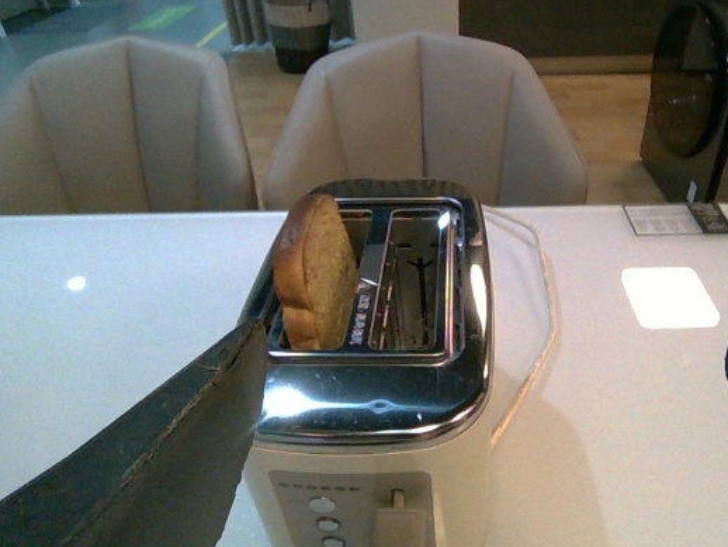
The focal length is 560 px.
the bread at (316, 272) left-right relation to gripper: Left.
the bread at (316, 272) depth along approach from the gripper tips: 20 centimetres.
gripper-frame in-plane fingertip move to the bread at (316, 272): Left by 9 centimetres, down by 13 centimetres.
